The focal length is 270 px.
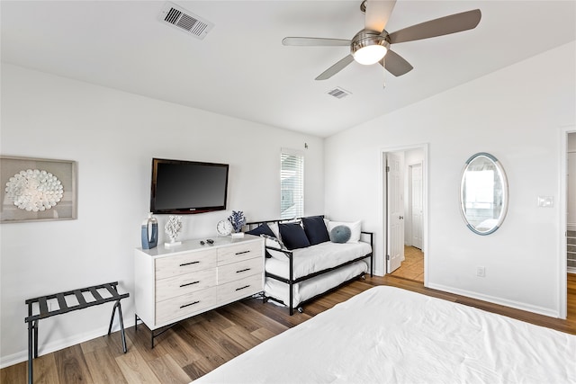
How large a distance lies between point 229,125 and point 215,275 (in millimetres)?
2026

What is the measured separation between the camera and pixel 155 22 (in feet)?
6.35

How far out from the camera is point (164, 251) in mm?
2625

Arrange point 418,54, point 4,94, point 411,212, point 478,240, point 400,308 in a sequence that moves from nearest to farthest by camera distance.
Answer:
1. point 400,308
2. point 4,94
3. point 418,54
4. point 478,240
5. point 411,212

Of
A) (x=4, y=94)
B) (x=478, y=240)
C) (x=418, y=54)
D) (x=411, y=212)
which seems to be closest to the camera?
(x=4, y=94)

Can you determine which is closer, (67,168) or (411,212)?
(67,168)

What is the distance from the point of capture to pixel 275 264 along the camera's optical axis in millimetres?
3307

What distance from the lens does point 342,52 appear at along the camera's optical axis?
2641mm

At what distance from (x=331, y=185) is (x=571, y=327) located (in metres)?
3.57

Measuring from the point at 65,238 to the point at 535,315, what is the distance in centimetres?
506

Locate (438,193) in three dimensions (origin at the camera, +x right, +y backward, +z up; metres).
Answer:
(2.18, -3.88, -0.03)

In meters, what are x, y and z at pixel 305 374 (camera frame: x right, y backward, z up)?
(0.07, -1.12, -0.77)

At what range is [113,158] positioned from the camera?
8.93 ft

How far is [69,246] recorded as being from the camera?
2.48 m

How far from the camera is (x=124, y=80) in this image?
2594mm

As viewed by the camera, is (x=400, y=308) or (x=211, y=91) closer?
(x=400, y=308)

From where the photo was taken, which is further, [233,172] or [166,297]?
[233,172]

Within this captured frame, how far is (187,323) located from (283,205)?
2277mm

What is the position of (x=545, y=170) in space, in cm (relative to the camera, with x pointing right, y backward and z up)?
(298, -311, 25)

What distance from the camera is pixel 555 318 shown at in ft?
9.89

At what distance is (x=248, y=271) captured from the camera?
10.6 ft

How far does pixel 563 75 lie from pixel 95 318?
559 cm

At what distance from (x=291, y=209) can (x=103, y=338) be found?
302 cm
